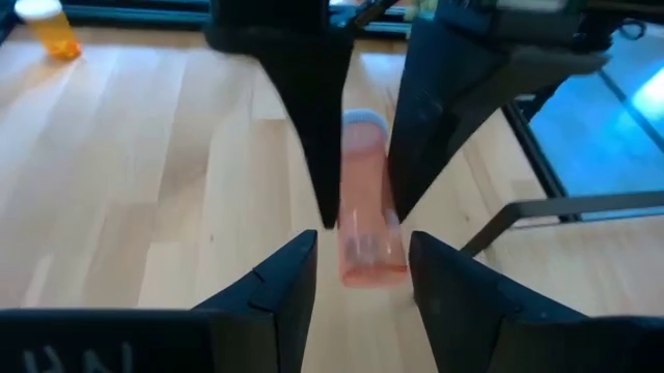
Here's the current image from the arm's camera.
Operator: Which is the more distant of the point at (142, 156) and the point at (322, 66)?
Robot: the point at (142, 156)
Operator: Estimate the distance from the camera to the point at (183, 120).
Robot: 427 mm
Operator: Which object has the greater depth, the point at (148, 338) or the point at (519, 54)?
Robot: the point at (519, 54)
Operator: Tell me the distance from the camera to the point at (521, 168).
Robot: 454 mm
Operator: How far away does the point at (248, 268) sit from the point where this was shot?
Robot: 331 mm
